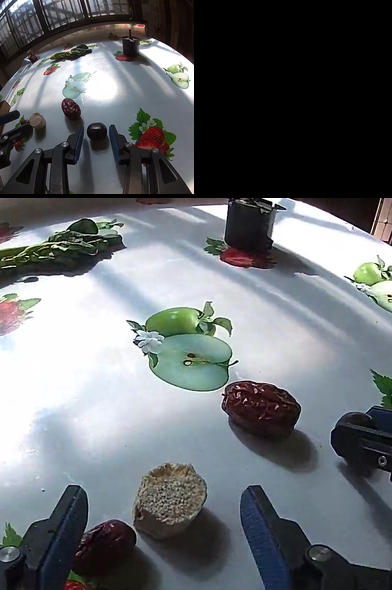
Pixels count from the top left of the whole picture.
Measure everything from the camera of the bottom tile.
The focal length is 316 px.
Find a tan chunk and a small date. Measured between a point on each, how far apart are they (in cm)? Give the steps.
Tan chunk: at (170, 500), depth ≈ 12.9 cm
Small date: at (106, 546), depth ≈ 11.9 cm
Difference across the image ≈ 3.2 cm
Depth difference = 12.9 − 11.9 = 1.0 cm
Distance = √(difference across the image² + depth difference²) = √(3.2² + 1.0²) = 3.4 cm
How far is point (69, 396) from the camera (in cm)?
19.1
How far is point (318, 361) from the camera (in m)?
0.213
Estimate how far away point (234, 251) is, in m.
0.326
